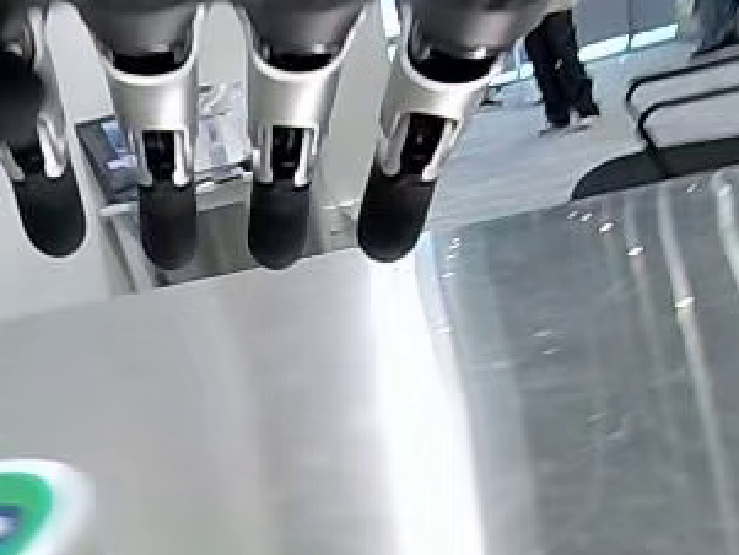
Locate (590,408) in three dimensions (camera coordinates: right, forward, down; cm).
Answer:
(8.7, 33.3, 5.4)

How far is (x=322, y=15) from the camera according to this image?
127 millimetres

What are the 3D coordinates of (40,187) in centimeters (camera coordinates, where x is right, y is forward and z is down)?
(-7.0, 16.1, -2.0)

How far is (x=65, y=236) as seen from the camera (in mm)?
171

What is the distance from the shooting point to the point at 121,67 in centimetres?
14.7

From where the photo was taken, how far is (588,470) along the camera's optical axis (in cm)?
30.5

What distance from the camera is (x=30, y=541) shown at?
0.329ft

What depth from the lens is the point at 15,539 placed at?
0.10 metres

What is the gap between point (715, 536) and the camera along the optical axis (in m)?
0.28

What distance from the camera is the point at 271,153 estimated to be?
176 millimetres

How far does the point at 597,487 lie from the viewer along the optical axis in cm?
29.8

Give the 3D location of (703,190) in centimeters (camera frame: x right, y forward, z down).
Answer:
(17.6, 48.1, -4.4)
